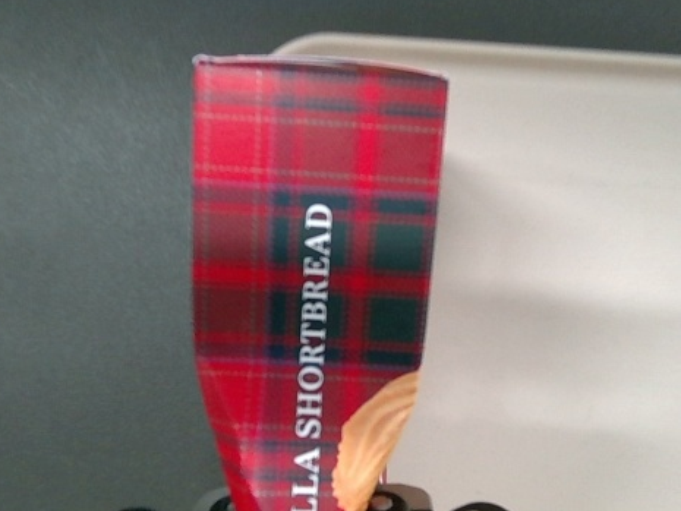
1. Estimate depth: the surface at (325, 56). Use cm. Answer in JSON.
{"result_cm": 21.8}
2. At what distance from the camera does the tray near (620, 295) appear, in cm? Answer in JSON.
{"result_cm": 22.8}
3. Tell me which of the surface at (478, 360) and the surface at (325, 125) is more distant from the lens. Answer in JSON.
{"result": "surface at (478, 360)"}
